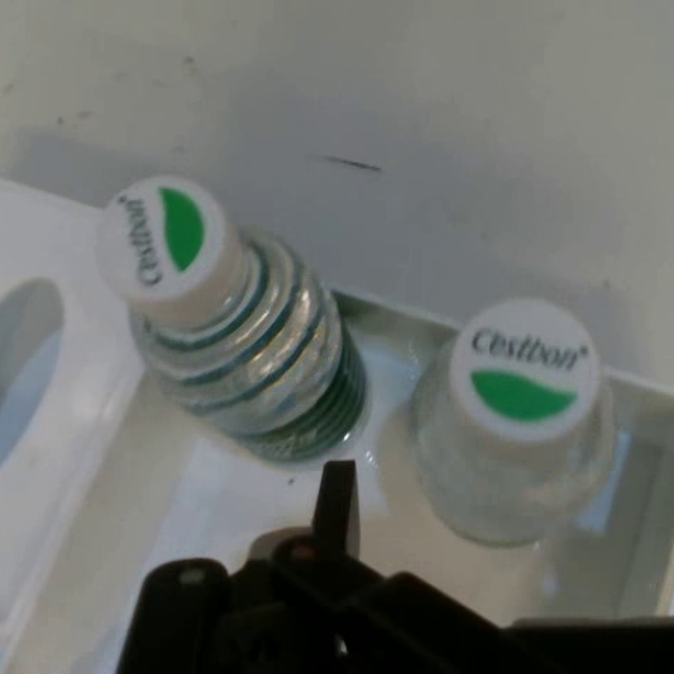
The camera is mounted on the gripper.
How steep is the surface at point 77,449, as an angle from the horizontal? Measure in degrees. 2°.
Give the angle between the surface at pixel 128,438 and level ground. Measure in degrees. 90°.
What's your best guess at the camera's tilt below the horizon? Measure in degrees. 69°.
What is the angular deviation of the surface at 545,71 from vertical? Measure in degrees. 90°.
